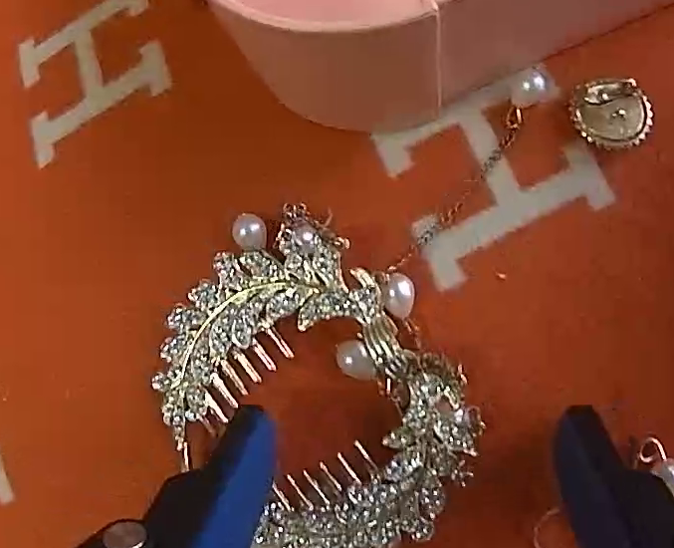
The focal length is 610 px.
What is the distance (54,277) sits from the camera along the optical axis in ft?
0.485

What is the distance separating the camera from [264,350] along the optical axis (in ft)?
0.443

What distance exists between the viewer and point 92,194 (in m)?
0.148

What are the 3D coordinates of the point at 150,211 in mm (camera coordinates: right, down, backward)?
(-46, -15, -145)

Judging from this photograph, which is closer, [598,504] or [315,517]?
[598,504]

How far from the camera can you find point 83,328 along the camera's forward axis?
14.5 cm

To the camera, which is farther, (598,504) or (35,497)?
(35,497)

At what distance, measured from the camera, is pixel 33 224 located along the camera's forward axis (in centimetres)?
15.1

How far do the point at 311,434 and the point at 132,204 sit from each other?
0.230 ft

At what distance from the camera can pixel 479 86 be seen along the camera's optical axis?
131mm

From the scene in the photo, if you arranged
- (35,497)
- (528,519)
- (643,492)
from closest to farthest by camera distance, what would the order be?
(643,492), (528,519), (35,497)

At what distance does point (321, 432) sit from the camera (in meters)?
0.132

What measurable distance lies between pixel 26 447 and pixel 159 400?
45 millimetres

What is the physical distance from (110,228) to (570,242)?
11.0 centimetres

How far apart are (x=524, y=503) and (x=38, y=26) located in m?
0.185

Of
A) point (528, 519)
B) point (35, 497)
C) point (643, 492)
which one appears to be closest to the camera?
point (643, 492)

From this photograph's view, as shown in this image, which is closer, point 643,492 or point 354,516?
point 643,492

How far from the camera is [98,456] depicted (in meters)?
0.140

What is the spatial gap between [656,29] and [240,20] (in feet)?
0.336

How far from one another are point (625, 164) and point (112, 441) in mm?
139

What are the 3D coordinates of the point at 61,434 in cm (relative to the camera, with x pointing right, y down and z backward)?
(-7.2, 4.1, -14.3)

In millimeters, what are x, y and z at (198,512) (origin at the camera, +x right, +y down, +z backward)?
(-21, 34, -82)

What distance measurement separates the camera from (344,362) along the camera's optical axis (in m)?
0.127
